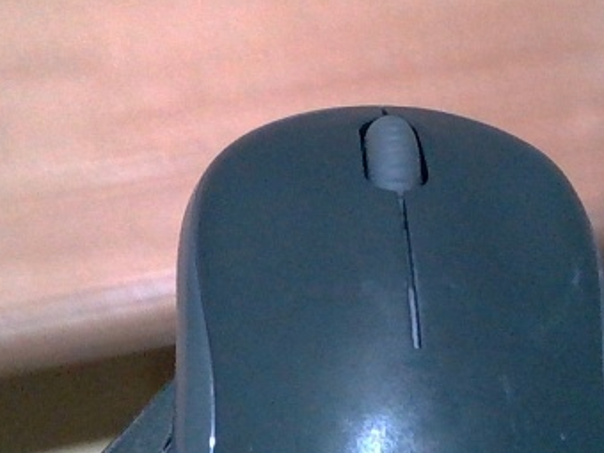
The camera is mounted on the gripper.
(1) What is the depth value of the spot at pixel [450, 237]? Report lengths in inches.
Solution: 3.4in or so.
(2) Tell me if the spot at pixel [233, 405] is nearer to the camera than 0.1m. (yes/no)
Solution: yes
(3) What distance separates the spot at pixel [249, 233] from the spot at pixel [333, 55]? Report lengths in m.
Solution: Roughly 0.166m in a straight line.
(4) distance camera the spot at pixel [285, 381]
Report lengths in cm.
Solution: It's 7.6cm away.
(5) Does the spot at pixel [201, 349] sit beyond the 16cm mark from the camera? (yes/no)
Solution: no
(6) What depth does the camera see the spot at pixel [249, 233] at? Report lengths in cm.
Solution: About 8.7cm.
